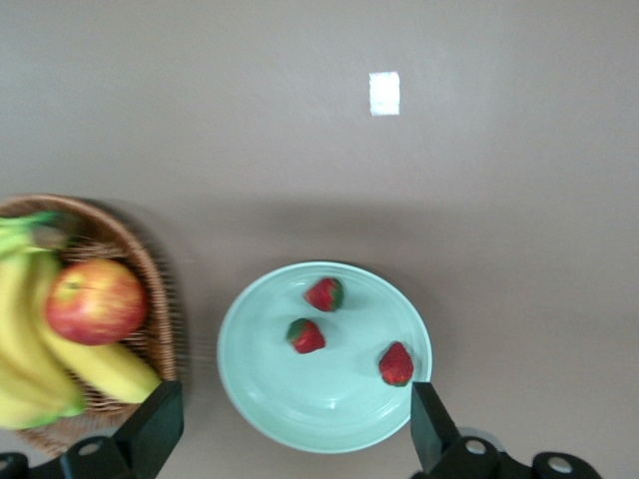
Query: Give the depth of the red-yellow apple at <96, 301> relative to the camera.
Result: 0.309m, roughly.
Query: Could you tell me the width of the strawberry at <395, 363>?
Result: The strawberry at <395, 363>: about 0.030m.
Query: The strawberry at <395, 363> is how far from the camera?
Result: The depth is 0.352m.
